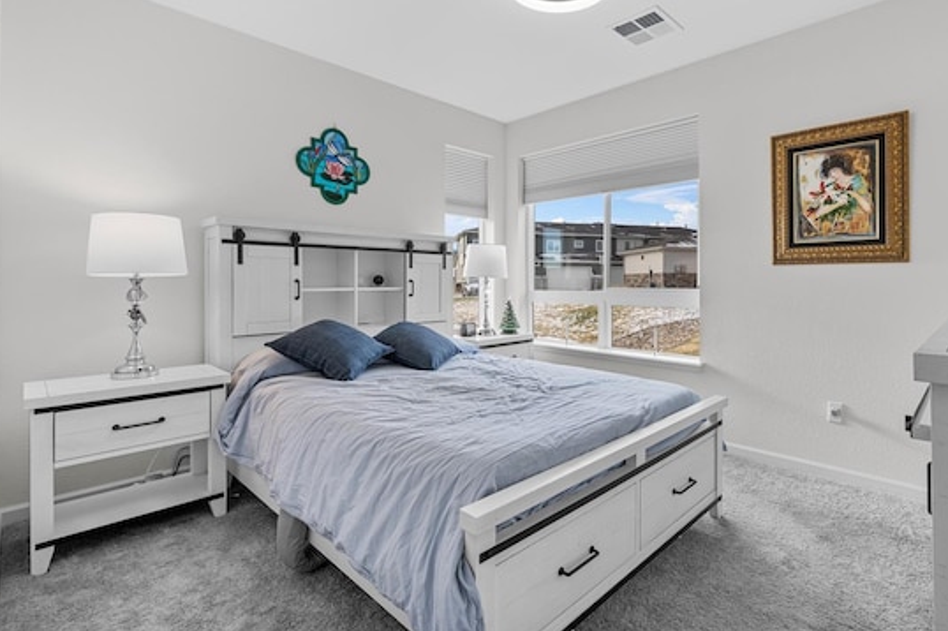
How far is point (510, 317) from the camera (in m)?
4.426
